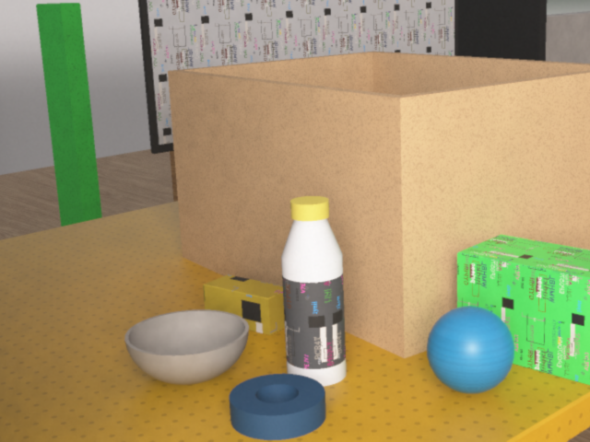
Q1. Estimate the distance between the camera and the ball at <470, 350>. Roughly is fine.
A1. 66 cm

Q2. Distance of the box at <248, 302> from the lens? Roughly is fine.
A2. 84 cm

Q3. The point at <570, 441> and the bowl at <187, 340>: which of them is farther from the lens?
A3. the point at <570, 441>

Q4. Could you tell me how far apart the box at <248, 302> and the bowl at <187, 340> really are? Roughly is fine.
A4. 7 cm

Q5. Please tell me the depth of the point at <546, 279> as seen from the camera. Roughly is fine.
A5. 71 cm

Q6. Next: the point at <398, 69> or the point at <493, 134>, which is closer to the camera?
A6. the point at <493, 134>

